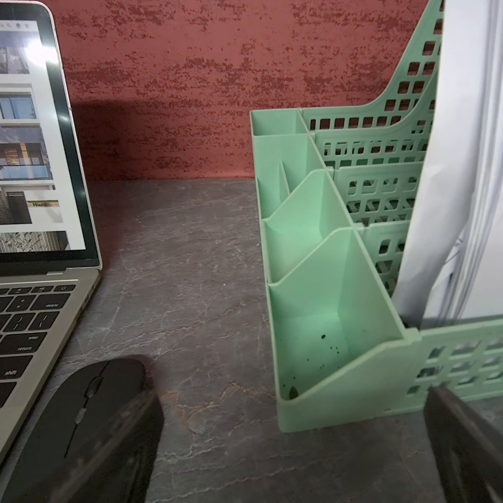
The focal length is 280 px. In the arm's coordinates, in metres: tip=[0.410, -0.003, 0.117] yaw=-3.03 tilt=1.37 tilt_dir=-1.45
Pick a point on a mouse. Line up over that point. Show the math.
Mouse: pixel (97, 390)
Spot straight below the gripper: (295, 496)
Gap right in the image ≈ -0.133 m
Gap up in the image ≈ 0.048 m
Image right, in the arm's axes = (cos(yaw), sin(yaw)) = (cos(-3.03), sin(-3.03)) = (-0.994, -0.111)
Image up, in the arm's axes = (-sin(yaw), cos(yaw)) = (0.111, -0.994)
Move = gap right · image right + gap up · image up = -0.133 · (-0.994, -0.111) + 0.048 · (0.111, -0.994) = (0.138, -0.033) m
New position = tip + move = (0.410, -0.003) + (0.138, -0.033) = (0.548, -0.036) m
Length of the move = √(0.138² + (-0.033)²) = 0.142 m
Lined up to begin with (within 0.02 m)? 0.142 ≥ 0.02, so no
